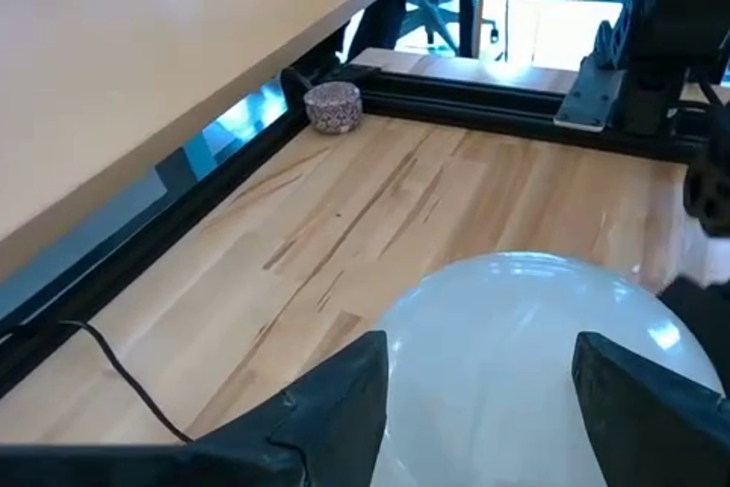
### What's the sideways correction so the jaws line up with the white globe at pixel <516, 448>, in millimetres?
Right 12 mm

